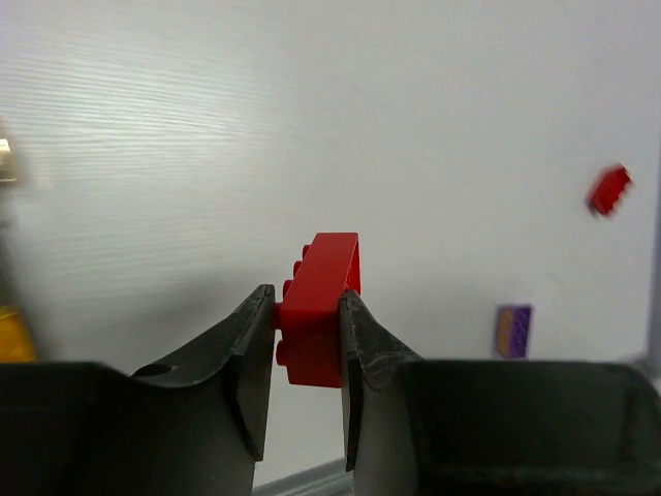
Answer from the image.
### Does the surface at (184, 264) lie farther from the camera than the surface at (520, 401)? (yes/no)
Yes

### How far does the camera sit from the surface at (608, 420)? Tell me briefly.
About 0.031m.

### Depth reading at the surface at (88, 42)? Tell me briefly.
0.257m from the camera.

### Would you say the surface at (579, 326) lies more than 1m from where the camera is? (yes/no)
No

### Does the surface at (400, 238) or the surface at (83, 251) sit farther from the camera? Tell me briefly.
Farther: the surface at (400, 238)

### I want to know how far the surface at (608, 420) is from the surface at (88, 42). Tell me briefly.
Roughly 0.320m.

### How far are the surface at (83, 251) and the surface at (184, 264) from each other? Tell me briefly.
Straight line: 0.066m.

